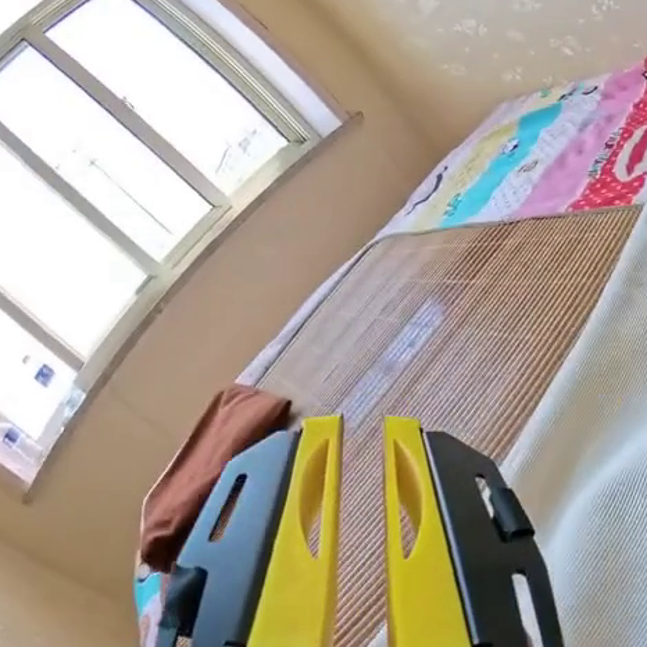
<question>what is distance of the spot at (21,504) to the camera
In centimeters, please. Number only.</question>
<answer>109.4</answer>
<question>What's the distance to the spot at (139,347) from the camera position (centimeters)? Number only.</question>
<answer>125.9</answer>
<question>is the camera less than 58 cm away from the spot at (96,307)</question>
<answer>No</answer>
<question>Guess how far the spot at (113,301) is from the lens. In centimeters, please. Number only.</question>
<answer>141.4</answer>
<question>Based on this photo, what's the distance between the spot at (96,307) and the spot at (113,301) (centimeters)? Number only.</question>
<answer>6.8</answer>
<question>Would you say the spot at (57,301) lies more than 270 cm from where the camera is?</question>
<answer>No</answer>
